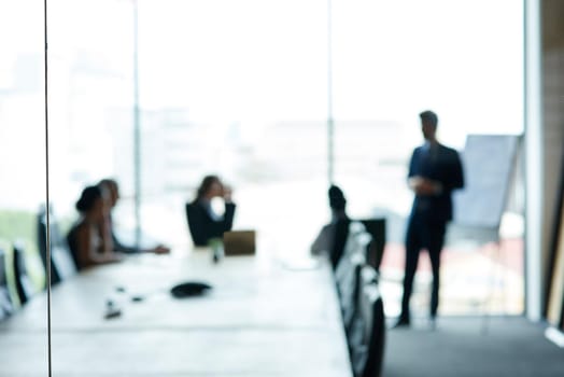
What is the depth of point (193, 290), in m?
3.273
